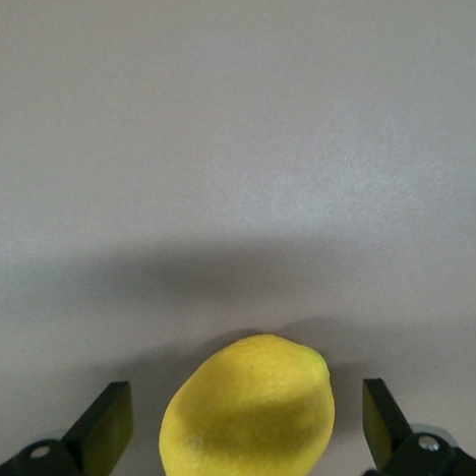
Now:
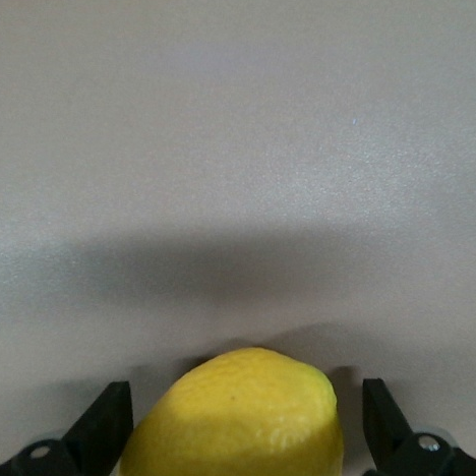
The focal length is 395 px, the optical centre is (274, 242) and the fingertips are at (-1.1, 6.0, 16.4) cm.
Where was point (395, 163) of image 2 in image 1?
[393, 172]
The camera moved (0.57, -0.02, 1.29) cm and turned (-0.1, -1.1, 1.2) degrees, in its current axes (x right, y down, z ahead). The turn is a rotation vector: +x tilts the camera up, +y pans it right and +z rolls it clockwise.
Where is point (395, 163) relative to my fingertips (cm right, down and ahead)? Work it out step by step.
Same point in image 1: (393, 172)
Lens distortion: small
Without the rotation = (393, 172) rotated by (0.1, 1.1, -1.2) degrees = (400, 168)
Disparity in x = 400 - 395 = 5 px, too small to triangulate
Depth by eye ≈ 15.9 cm
Right of the camera = (x - centre x) · depth / focal length = (395 - 274) · 15.9 / 395 = 4.9 cm
Down from the camera = (y - centre y) · depth / focal length = (163 - 242) · 15.9 / 395 = -3.2 cm
Offset = (right, down, depth) - fingertips = (4.9, -3.2, 15.9) - (-1.1, 6.0, 16.4) = (6.0, -9.2, -0.5) cm
Between the fingers? no
